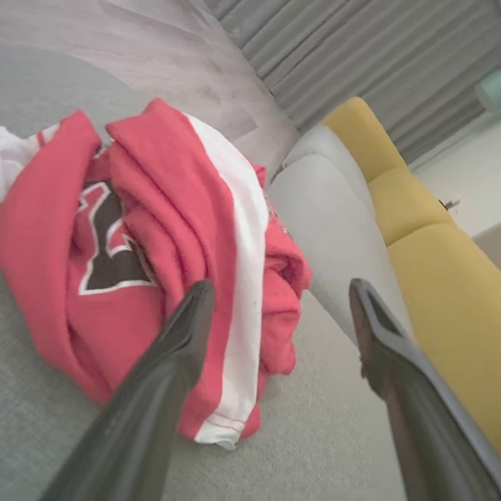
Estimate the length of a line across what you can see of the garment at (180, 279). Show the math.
Physical size ≈ 17.5 cm
Opposite edges: (13, 183), (291, 343)
Apparent size = √((291 - 13)² + (343 - 183)²) = 321 px
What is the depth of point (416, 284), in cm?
131.9
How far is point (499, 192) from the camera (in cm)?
201.9
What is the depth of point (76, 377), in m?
0.138
